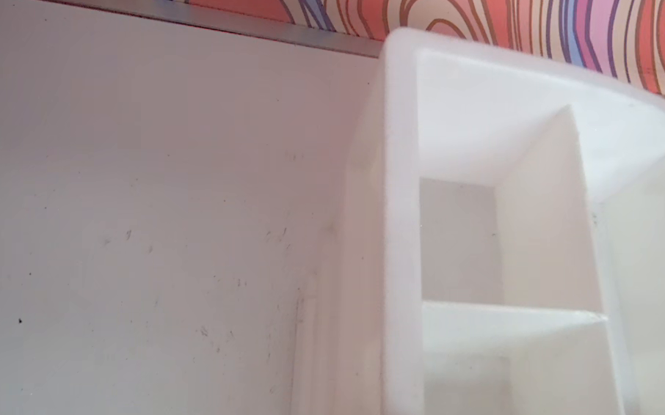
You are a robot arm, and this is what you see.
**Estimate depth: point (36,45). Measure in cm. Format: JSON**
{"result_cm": 42.0}

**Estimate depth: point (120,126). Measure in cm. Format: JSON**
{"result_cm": 40.4}

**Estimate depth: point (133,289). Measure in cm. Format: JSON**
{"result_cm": 35.8}

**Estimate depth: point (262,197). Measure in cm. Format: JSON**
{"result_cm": 39.8}

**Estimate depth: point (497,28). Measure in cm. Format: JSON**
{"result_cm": 48.2}

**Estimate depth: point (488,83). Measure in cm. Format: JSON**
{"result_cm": 15.9}

